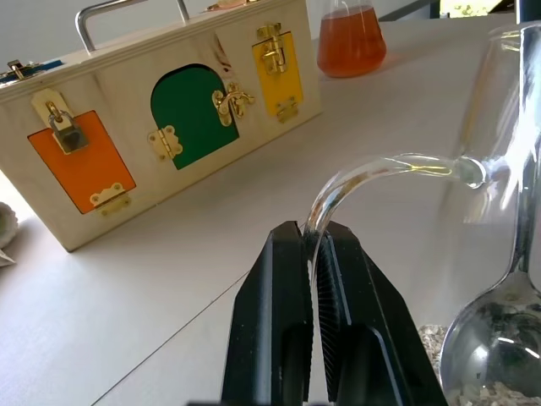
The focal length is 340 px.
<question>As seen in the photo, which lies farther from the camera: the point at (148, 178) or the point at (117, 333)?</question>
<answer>The point at (148, 178).</answer>
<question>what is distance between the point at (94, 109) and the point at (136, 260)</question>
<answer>~115 mm.</answer>
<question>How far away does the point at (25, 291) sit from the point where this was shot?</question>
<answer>~250 mm.</answer>
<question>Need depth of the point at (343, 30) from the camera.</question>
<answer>~422 mm.</answer>
